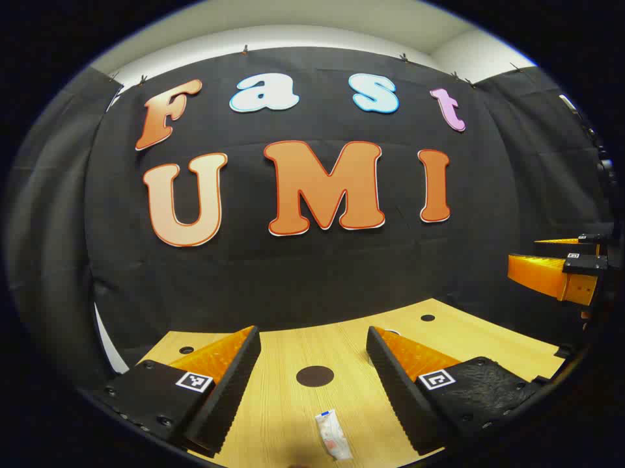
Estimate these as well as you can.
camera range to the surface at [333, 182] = 65.4cm
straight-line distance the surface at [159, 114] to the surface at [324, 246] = 93.9cm
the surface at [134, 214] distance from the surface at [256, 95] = 68.6cm
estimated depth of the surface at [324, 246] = 68.5cm
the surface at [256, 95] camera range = 59.8cm
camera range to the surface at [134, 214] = 57.2cm
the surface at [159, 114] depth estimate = 55.2cm
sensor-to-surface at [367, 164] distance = 66.7cm
